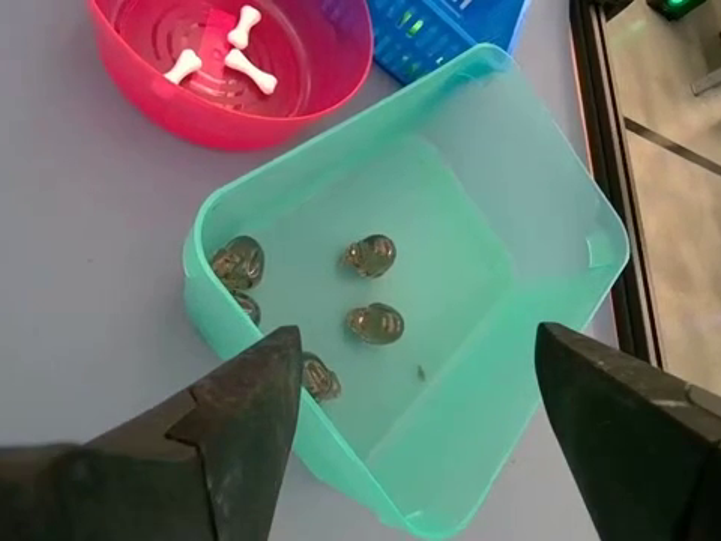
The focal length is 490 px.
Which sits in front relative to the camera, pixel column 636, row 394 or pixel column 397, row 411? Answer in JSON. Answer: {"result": "pixel column 636, row 394"}
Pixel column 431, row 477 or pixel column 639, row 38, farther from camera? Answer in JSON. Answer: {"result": "pixel column 639, row 38"}
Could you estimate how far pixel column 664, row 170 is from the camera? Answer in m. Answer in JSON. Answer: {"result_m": 2.114}
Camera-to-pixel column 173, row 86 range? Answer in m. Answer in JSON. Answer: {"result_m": 0.167}
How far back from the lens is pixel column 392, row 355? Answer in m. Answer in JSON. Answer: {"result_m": 0.232}
